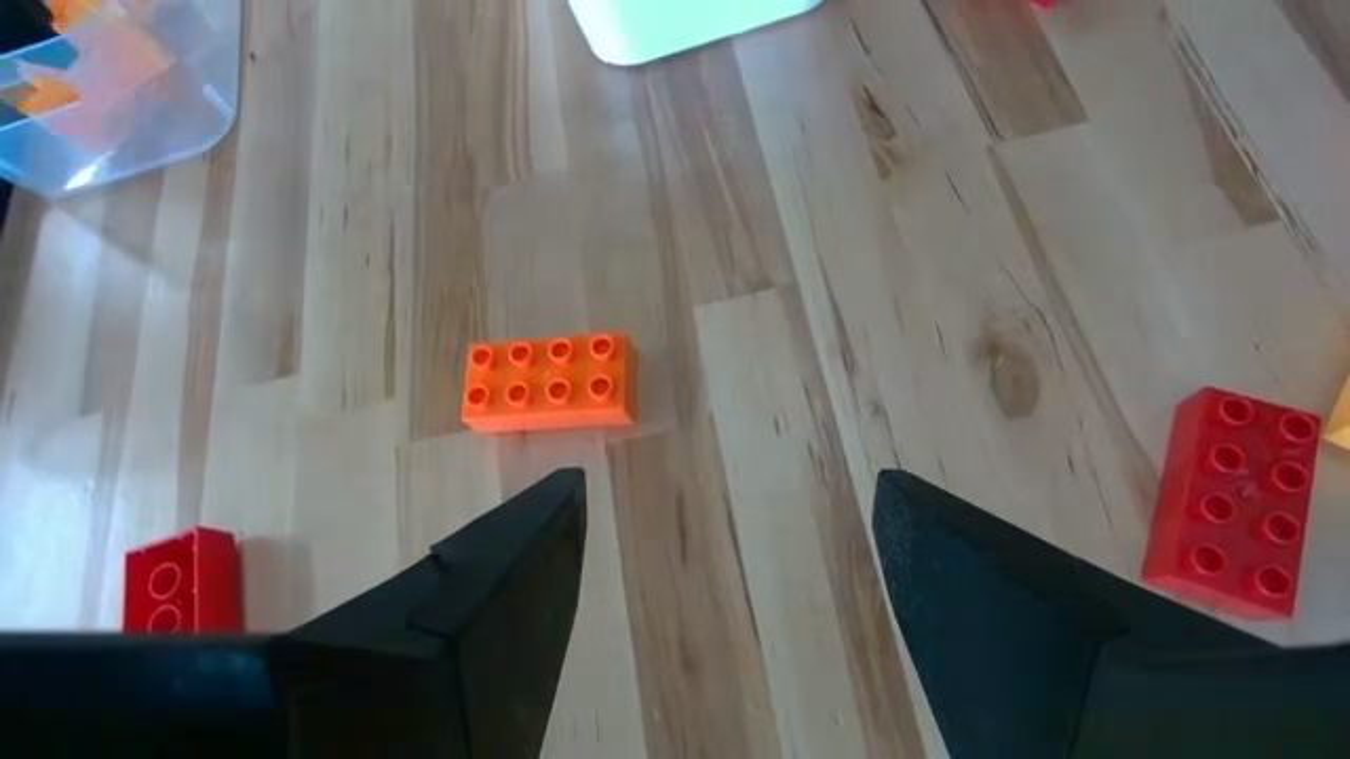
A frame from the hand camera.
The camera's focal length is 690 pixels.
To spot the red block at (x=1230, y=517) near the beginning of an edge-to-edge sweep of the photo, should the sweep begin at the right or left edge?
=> right
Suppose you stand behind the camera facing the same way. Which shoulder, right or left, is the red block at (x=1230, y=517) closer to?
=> right
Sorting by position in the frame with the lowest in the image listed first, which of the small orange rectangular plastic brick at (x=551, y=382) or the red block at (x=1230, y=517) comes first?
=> the red block
